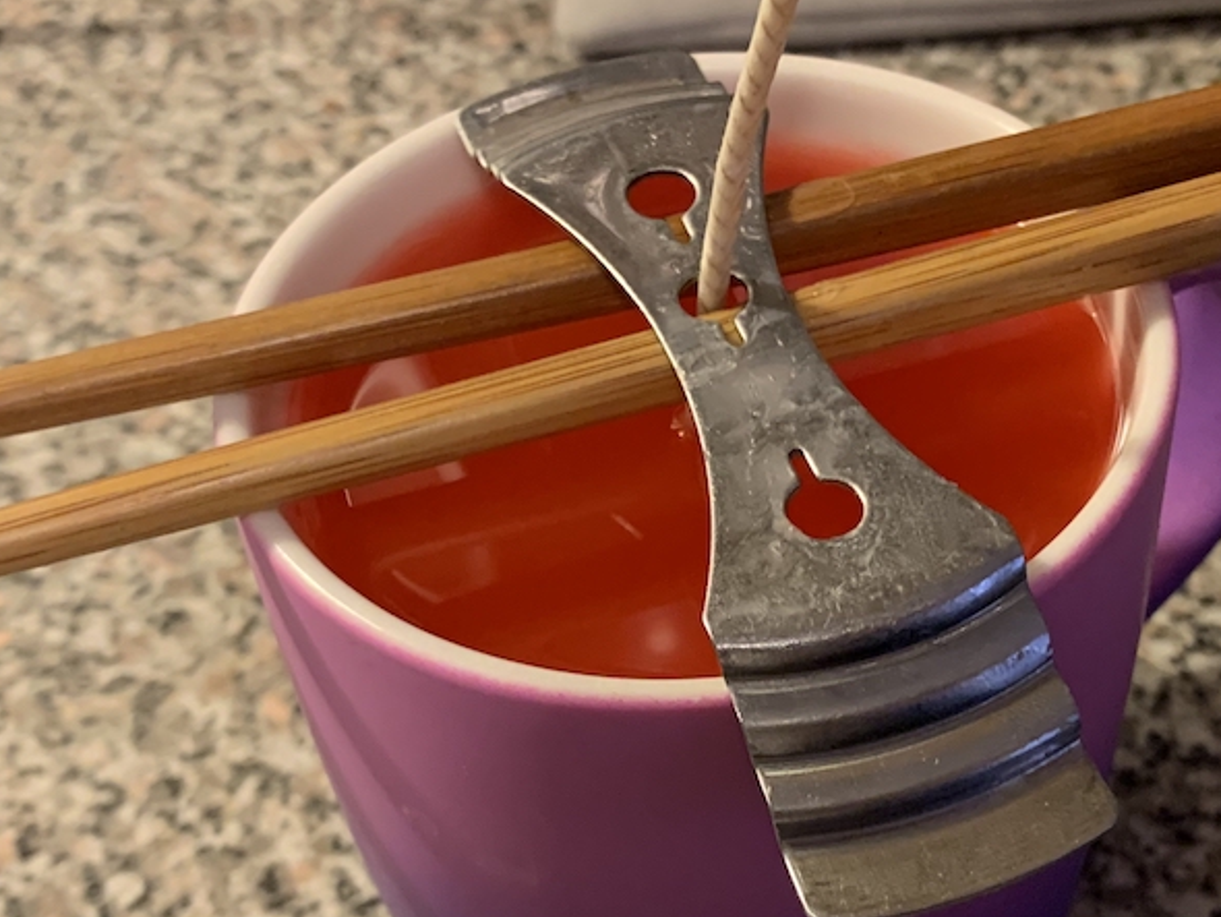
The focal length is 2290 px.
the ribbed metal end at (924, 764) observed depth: 184 mm
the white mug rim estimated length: 86 mm
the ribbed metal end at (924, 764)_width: 26 mm
